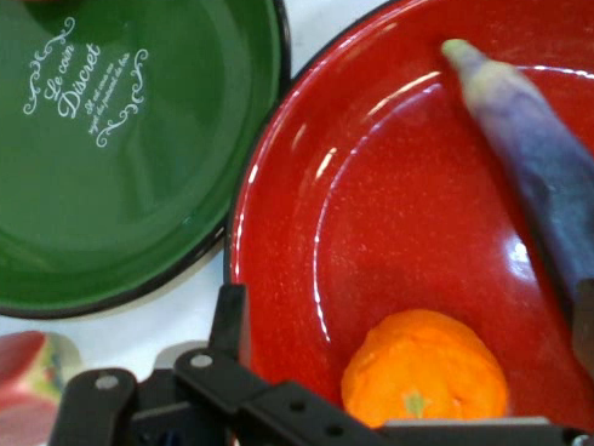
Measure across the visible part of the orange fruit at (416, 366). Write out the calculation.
Real span: about 5.9 cm
Opposite edges: (343, 372), (497, 360)
Apparent span = sqrt((497 - 343)^2 + (372 - 360)^2) = 154 px
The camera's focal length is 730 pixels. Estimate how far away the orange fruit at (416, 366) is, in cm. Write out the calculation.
Distance from the camera = focal length * real span / apparent span = 730 * 5.9 / 154 = 28.0 cm
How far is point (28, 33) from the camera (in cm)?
37.9
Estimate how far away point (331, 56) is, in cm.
30.7
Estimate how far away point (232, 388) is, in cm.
11.9
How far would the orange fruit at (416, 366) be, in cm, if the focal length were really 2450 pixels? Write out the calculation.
Distance from the camera = focal length * real span / apparent span = 2450 * 5.9 / 154 = 93.9 cm
